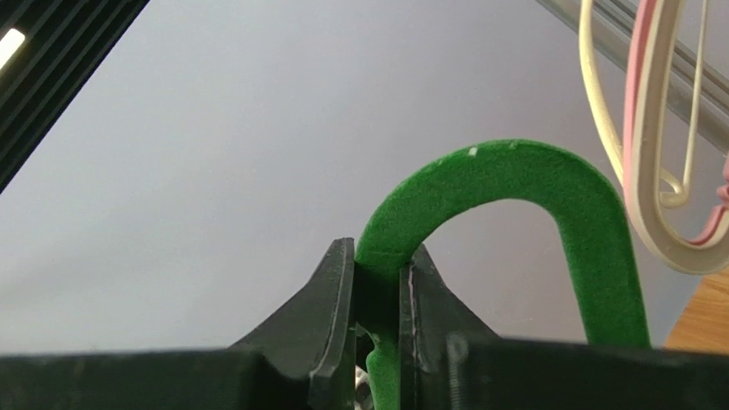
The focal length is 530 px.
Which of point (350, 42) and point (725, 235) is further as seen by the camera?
point (350, 42)

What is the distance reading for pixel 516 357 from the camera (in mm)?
33

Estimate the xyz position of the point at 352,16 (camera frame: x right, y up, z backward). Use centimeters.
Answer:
(-1.8, 29.5, -82.0)

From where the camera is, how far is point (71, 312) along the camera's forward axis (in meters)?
0.755

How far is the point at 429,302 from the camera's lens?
0.099m

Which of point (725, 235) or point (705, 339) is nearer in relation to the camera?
point (725, 235)

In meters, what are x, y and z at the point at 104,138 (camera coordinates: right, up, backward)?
(-0.376, 0.096, -0.766)

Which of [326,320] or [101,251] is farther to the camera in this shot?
[101,251]

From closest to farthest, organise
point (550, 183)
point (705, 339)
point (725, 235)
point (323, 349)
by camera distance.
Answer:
point (323, 349)
point (550, 183)
point (725, 235)
point (705, 339)

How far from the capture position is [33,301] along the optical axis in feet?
2.456

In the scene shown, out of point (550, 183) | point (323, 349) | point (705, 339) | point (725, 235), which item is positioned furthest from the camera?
point (705, 339)

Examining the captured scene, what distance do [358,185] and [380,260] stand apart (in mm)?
689

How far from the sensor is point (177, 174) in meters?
0.778

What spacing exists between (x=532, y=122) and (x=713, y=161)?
321 mm

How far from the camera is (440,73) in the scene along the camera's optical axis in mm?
833

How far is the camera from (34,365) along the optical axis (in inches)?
1.35

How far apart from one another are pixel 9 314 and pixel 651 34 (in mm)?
839

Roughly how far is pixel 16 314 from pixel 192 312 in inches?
9.40

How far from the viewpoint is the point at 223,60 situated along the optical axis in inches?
31.17

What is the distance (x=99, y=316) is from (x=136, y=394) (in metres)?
0.827

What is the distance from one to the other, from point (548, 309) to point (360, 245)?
0.790 m

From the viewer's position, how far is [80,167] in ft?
2.496

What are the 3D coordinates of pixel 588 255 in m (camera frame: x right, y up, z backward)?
(0.051, -0.011, -0.118)
